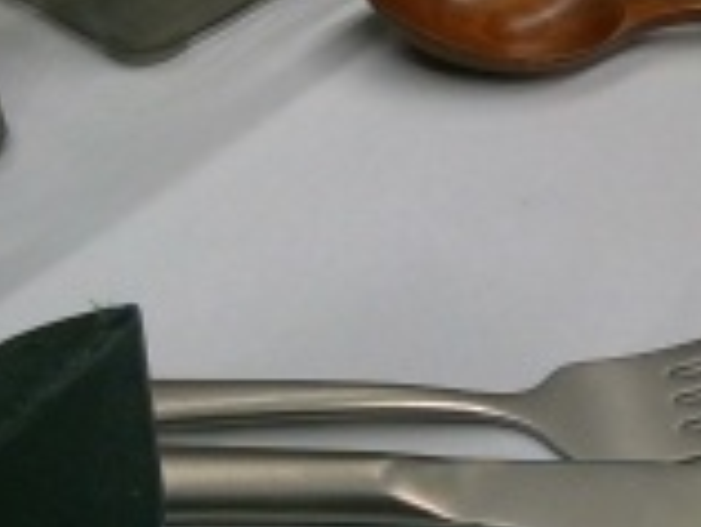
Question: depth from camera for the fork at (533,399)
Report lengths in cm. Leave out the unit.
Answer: 16.8

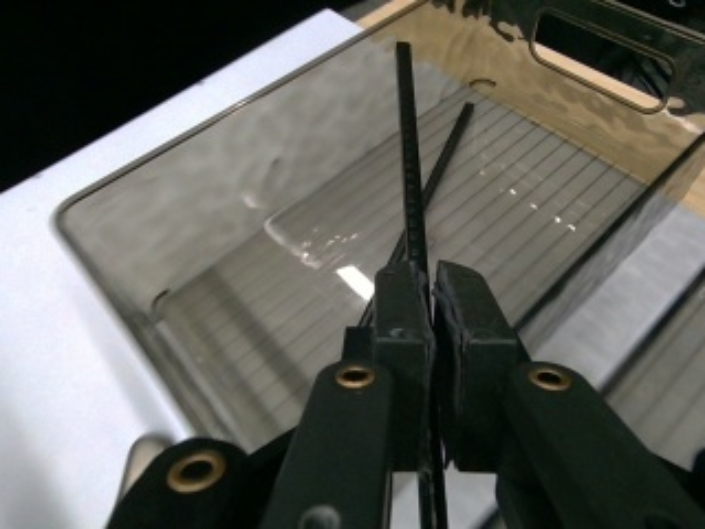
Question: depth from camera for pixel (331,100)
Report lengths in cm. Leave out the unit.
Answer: 25.0

